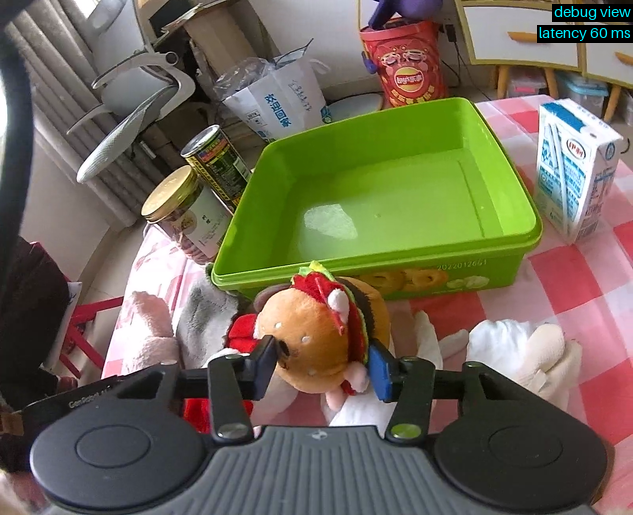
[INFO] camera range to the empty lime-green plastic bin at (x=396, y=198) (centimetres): 29
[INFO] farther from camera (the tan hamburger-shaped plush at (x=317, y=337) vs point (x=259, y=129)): point (x=259, y=129)
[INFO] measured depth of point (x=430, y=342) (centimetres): 18
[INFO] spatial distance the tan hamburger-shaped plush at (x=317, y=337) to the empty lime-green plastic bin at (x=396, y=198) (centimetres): 21
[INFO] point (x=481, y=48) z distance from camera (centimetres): 58
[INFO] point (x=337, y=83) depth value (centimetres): 112
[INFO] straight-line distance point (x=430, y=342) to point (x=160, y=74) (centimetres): 120
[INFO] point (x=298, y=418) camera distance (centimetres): 21
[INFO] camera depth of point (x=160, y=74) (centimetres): 79
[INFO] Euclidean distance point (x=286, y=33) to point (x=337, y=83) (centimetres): 34
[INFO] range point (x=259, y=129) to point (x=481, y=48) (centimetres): 85
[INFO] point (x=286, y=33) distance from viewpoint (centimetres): 96
